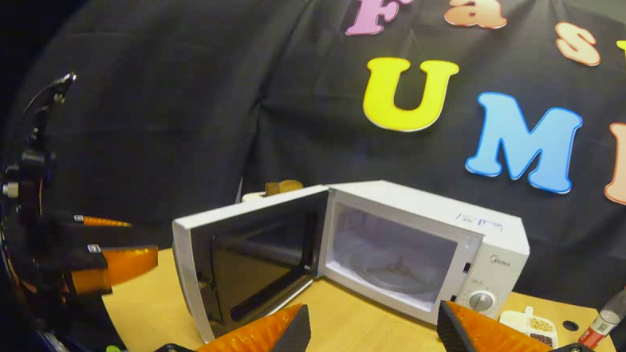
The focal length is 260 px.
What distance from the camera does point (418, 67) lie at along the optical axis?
77.3 centimetres

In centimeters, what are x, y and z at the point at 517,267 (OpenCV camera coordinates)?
(28.1, 14.4, 25.1)

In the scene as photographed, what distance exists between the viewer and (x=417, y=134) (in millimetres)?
772

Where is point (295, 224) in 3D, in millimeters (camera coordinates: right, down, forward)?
(-31, 90, 422)

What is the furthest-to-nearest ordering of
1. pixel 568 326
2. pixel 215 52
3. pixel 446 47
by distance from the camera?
pixel 215 52, pixel 446 47, pixel 568 326

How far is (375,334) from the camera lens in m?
0.352

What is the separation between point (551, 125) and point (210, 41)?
4.762ft

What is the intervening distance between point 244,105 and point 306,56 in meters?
0.375

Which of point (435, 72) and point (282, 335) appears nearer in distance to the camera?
point (282, 335)

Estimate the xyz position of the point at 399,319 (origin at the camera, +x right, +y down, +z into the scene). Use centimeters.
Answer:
(15.1, 30.8, 38.9)

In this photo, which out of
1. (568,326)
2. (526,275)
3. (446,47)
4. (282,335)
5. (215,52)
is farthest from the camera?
(215,52)

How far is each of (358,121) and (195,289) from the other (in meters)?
0.811

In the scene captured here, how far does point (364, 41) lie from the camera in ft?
2.965

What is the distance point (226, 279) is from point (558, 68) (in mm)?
1035

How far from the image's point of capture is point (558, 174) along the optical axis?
0.479 meters

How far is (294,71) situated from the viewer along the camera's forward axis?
41.96 inches

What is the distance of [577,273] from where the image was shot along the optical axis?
391mm

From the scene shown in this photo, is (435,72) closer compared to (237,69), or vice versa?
(435,72)

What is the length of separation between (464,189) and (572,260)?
449mm

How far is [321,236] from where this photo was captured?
0.513 metres

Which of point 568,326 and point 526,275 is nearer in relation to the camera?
point 568,326

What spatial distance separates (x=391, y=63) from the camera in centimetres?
83.0

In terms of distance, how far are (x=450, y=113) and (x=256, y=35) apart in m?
1.024
